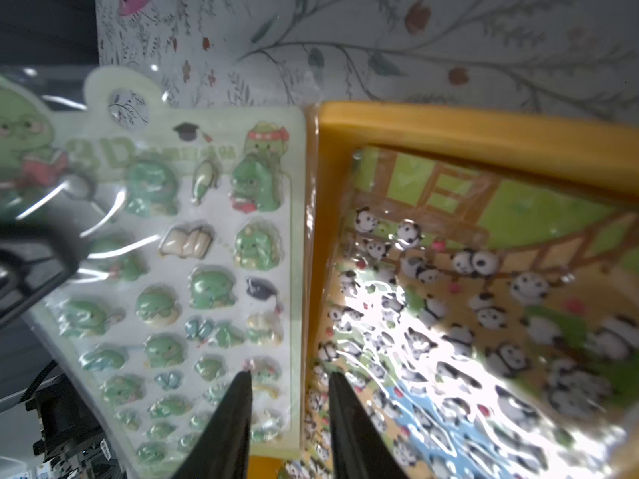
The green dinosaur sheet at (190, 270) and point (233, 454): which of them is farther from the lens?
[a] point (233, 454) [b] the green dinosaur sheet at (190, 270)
[b]
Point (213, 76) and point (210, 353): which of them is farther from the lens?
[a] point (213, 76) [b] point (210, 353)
[a]
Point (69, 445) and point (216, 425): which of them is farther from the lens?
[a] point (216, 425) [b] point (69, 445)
[b]
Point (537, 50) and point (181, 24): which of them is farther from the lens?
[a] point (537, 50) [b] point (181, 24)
[b]
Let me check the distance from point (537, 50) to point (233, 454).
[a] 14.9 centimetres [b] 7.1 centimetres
[a]
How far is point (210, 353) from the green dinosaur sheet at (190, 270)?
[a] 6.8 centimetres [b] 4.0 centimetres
[b]
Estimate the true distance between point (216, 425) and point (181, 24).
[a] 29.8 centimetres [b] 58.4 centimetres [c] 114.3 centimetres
[a]
